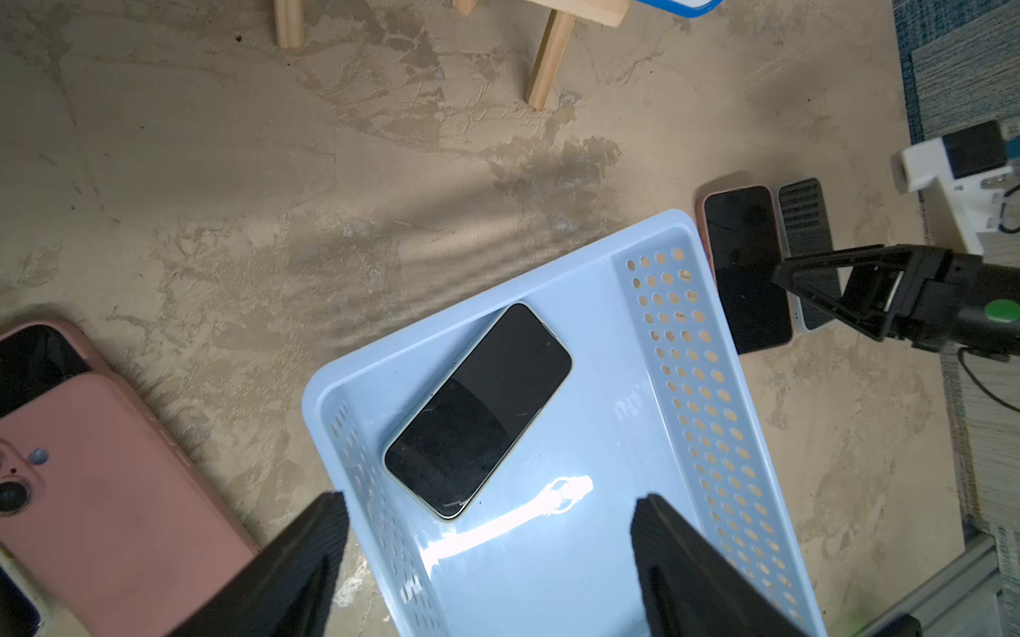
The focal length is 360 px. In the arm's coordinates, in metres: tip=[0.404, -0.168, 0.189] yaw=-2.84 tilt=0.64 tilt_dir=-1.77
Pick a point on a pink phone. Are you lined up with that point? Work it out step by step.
Pink phone: at (122, 532)
Where the gripper would land if it went straight down: (417, 409)
Offset right in the picture ≈ -0.153 m
Offset up in the picture ≈ -0.052 m
Picture right, in the arm's axes = (cos(yaw), sin(yaw)) = (cos(-2.84), sin(-2.84)) = (-0.955, -0.297)
Picture up, in the arm's axes = (-sin(yaw), cos(yaw)) = (0.297, -0.955)
Move = offset right * picture right + offset up * picture up = -0.153 * (-0.955, -0.297) + (-0.052) * (0.297, -0.955) = (0.131, 0.095) m
New position = tip + move = (0.404, -0.168) + (0.131, 0.095) = (0.535, -0.073) m
Length of the move = sqrt(0.131^2 + 0.095^2) = 0.162 m
Lined up (within 0.02 m)? 0.162 >= 0.02, so no
